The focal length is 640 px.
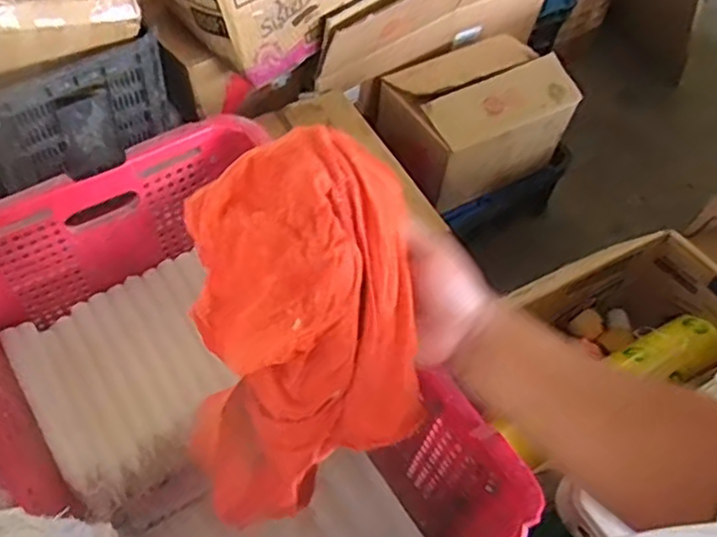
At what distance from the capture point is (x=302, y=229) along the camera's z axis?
13.79 inches

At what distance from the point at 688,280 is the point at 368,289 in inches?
34.38

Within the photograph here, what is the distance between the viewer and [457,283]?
15.72 inches

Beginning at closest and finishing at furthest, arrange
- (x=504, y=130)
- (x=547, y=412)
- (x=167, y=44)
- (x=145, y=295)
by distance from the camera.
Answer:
(x=547, y=412) < (x=145, y=295) < (x=167, y=44) < (x=504, y=130)

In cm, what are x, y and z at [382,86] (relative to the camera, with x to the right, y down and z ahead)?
(5.0, -41.1, 152.8)

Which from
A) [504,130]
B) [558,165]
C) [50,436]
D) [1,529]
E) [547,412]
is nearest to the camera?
[547,412]

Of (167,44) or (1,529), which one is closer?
(1,529)

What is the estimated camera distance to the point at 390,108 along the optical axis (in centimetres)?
149.0

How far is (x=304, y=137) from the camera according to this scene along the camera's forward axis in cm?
36.3

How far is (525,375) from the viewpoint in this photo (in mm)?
391

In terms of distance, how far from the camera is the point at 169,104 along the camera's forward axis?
4.383ft

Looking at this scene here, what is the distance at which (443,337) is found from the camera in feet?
1.304

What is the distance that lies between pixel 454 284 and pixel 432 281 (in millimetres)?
15

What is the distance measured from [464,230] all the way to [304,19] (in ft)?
2.177

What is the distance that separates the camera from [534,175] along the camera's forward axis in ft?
5.395

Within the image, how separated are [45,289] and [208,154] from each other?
0.237 metres

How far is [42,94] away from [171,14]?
0.335 meters

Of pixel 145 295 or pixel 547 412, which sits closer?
pixel 547 412

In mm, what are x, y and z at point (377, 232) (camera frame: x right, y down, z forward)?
(10, -19, 364)

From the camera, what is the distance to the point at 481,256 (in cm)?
169.5

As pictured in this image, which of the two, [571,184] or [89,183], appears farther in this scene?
[571,184]

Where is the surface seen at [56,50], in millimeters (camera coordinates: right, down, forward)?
(-530, -381, 1123)

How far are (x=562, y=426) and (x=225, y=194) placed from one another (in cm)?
24.1
